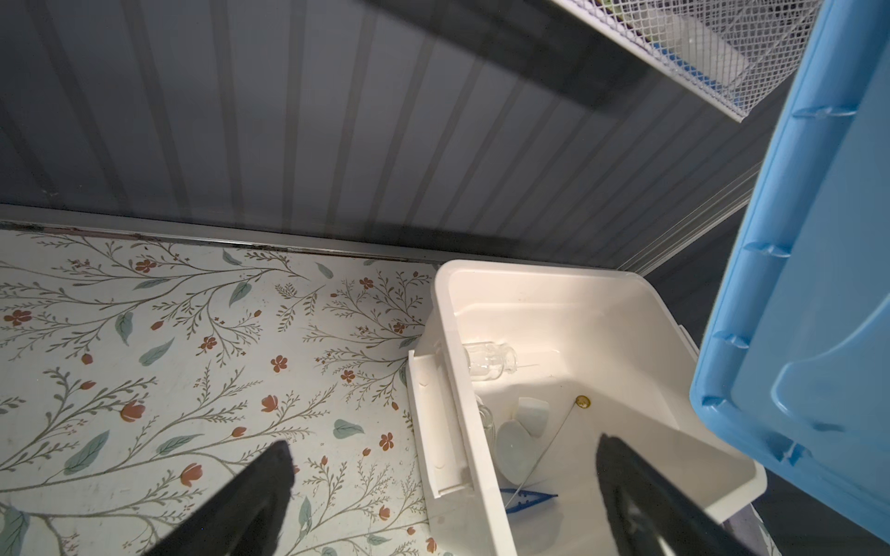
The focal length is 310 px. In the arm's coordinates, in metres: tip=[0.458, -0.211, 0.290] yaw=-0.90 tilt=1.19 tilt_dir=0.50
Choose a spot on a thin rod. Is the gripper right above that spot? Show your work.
Thin rod: at (545, 451)
Spot straight below the gripper: (325, 525)
Gap right in the picture ≈ 0.262 m
Gap up in the picture ≈ 0.078 m
Picture right, in the arm's axes = (cos(yaw), sin(yaw)) = (cos(-0.90), sin(-0.90)) = (0.622, -0.783)
Picture up, in the arm's axes = (-sin(yaw), cos(yaw)) = (0.783, 0.622)
Move = gap right · picture right + gap up · picture up = 0.262 · (0.622, -0.783) + 0.078 · (0.783, 0.622) = (0.224, -0.157) m
Target = tip + move = (0.458, -0.211) + (0.224, -0.157) = (0.682, -0.368) m
Length of the move = √(0.224² + (-0.157)²) = 0.274 m
Lined up (within 0.02 m)? 0.274 ≥ 0.02, so no
